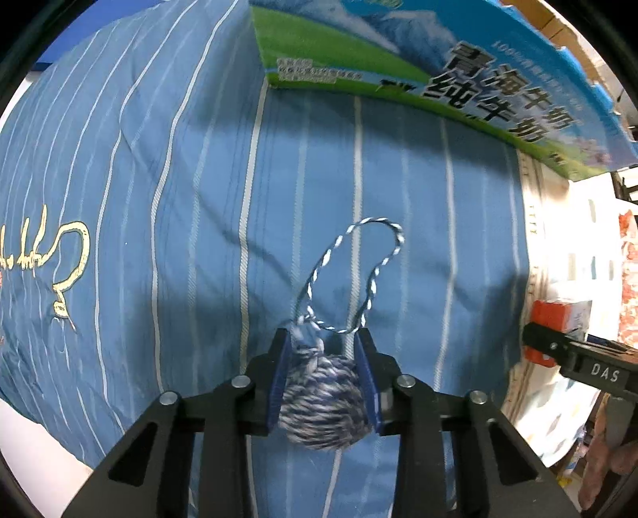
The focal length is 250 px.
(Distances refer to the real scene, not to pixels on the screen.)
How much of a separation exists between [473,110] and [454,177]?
57 millimetres

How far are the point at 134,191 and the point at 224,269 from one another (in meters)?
0.087

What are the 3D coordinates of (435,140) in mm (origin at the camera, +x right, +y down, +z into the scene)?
(75, -85, 131)

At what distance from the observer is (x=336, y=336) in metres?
0.130

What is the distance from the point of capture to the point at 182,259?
124 mm

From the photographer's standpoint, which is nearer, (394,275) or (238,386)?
(238,386)

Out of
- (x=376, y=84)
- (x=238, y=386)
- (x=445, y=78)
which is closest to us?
(x=238, y=386)

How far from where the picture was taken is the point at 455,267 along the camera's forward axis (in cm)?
13.4

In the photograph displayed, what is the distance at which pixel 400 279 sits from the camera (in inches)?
5.20

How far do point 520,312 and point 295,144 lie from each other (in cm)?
19.9

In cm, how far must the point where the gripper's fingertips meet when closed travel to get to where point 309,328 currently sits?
0.7

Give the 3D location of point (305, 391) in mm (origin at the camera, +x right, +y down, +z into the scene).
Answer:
(-7, 56, 102)

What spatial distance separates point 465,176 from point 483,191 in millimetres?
17

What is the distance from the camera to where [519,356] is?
0.141m

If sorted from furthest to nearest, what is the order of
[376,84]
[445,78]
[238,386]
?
1. [376,84]
2. [445,78]
3. [238,386]

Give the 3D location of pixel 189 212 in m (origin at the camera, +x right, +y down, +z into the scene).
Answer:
(-0.076, -0.033, 0.124)

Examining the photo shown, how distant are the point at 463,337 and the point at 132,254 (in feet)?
0.721

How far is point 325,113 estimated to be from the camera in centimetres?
12.7

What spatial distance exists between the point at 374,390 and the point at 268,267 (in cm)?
8.2

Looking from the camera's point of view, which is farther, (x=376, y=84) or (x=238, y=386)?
(x=376, y=84)

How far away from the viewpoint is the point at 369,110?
12.9 cm

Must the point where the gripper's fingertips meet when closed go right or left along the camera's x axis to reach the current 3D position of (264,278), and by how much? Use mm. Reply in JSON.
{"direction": "left", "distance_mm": 30}

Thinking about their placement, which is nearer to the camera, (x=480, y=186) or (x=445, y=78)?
(x=445, y=78)

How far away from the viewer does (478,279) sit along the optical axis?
13.5 centimetres

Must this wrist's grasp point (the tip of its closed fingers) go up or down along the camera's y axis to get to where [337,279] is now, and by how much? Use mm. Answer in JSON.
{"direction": "up", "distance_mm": 30}

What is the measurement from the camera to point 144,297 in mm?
123

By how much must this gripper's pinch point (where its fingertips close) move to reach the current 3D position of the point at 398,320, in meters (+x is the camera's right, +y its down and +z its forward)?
(0.044, -0.006, 0.002)
